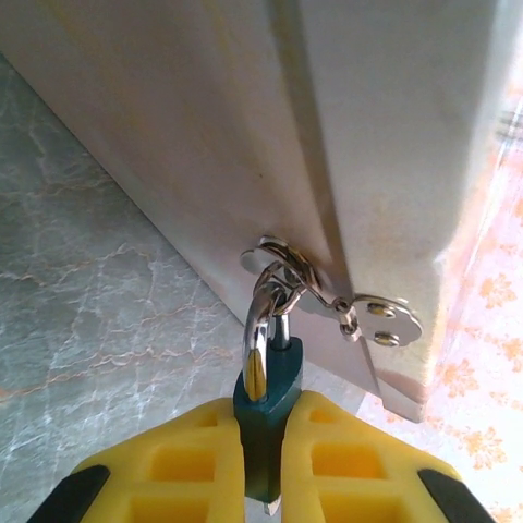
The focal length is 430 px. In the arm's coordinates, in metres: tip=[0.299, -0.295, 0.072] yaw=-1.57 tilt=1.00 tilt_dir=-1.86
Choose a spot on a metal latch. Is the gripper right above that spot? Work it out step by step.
Metal latch: at (386, 321)
Where the gripper would land: (86, 313)
Error right in the image ≈ 0.017 m
Error up in the image ≈ 0.027 m
Image right, in the arm's axes = (cos(yaw), sin(yaw)) = (cos(-1.57), sin(-1.57)) = (0.001, -1.000)
Image up, in the arm's axes = (-sin(yaw), cos(yaw)) = (1.000, 0.001)
Move = error right · image right + error up · image up = 0.017 · (0.001, -1.000) + 0.027 · (1.000, 0.001) = (0.027, -0.017) m
New position = tip + move = (0.299, -0.295) + (0.027, -0.017) = (0.326, -0.312) m
Distance to move = √(0.027² + (-0.017)²) = 0.032 m
Lined up (within 0.02 m)? 0.032 ≥ 0.02, so no
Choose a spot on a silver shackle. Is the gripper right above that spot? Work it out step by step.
Silver shackle: at (267, 296)
Where the gripper would land: (86, 313)
Error right in the image ≈ 0.010 m
Error up in the image ≈ 0.027 m
Image right, in the arm's axes = (cos(yaw), sin(yaw)) = (cos(-1.57), sin(-1.57)) = (0.001, -1.000)
Image up, in the arm's axes = (-sin(yaw), cos(yaw)) = (1.000, 0.001)
Move = error right · image right + error up · image up = 0.010 · (0.001, -1.000) + 0.027 · (1.000, 0.001) = (0.027, -0.010) m
New position = tip + move = (0.299, -0.295) + (0.027, -0.010) = (0.326, -0.305) m
Distance to move = √(0.027² + (-0.010)²) = 0.029 m
Lined up (within 0.02 m)? 0.029 ≥ 0.02, so no
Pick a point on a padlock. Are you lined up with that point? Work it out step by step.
Padlock: at (269, 380)
Where the gripper would land: (86, 313)
Error right in the image ≈ 0.001 m
Error up in the image ≈ 0.016 m (measured parallel to the ground, though from here the point appears below the landing spot)
Image right, in the arm's axes = (cos(yaw), sin(yaw)) = (cos(-1.57), sin(-1.57)) = (0.001, -1.000)
Image up, in the arm's axes = (-sin(yaw), cos(yaw)) = (1.000, 0.001)
Move = error right · image right + error up · image up = 0.001 · (0.001, -1.000) + 0.016 · (1.000, 0.001) = (0.016, -0.001) m
New position = tip + move = (0.299, -0.295) + (0.016, -0.001) = (0.315, -0.296) m
Distance to move = √(0.016² + (-0.001)²) = 0.016 m
Lined up (within 0.02 m)? 0.016 < 0.02, so yes
